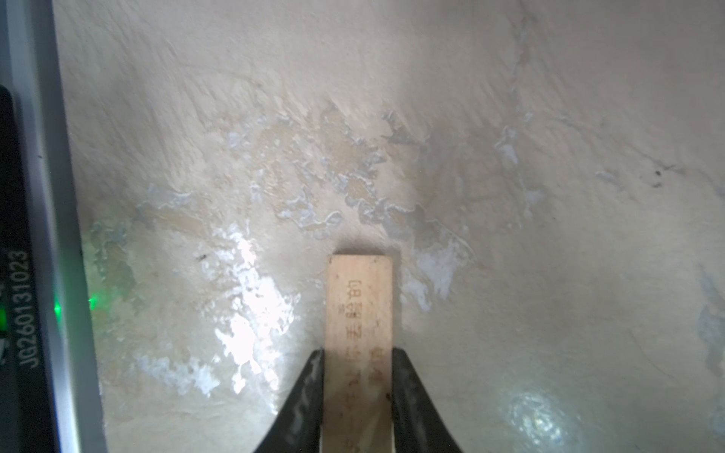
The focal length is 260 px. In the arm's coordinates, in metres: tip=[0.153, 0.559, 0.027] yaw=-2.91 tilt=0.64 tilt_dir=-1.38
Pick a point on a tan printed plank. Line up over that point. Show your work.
Tan printed plank: at (359, 306)
Where the gripper would land: (355, 368)
Gap right in the picture ~ 0.002 m
Gap up in the picture ~ 0.021 m
Picture right, in the arm's axes = (cos(yaw), sin(yaw)) = (cos(-2.91), sin(-2.91)) = (-0.973, -0.230)
Picture up, in the arm's axes = (-sin(yaw), cos(yaw)) = (0.230, -0.973)
Move = gap right * picture right + gap up * picture up = 0.002 * (-0.973, -0.230) + 0.021 * (0.230, -0.973) = (0.003, -0.021) m
New position = tip + move = (0.153, 0.559) + (0.003, -0.021) = (0.156, 0.538) m
Length of the move = sqrt(0.003**2 + (-0.021)**2) = 0.021 m
Already lined up (within 0.02 m)? 0.021 >= 0.02, so no
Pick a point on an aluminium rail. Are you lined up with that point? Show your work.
Aluminium rail: at (59, 235)
Where the gripper would land: (355, 368)
Gap right in the picture ~ -0.126 m
Gap up in the picture ~ 0.047 m
Picture right, in the arm's axes = (cos(yaw), sin(yaw)) = (cos(-2.91), sin(-2.91)) = (-0.973, -0.230)
Picture up, in the arm's axes = (-sin(yaw), cos(yaw)) = (0.230, -0.973)
Move = gap right * picture right + gap up * picture up = -0.126 * (-0.973, -0.230) + 0.047 * (0.230, -0.973) = (0.133, -0.017) m
New position = tip + move = (0.153, 0.559) + (0.133, -0.017) = (0.286, 0.542) m
Length of the move = sqrt(0.133**2 + (-0.017)**2) = 0.134 m
Lined up (within 0.02 m)? 0.134 >= 0.02, so no
